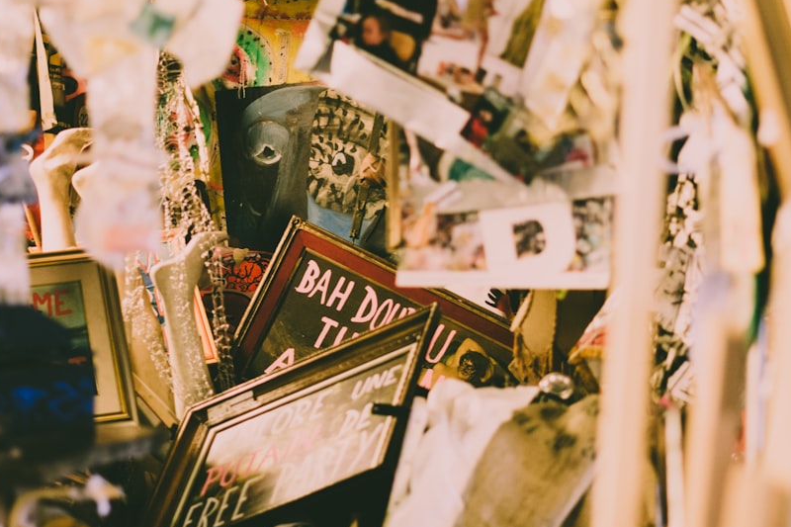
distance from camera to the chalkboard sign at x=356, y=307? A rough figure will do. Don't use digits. forty-eight inches
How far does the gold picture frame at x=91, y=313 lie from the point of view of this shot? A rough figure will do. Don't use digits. thirty-nine inches
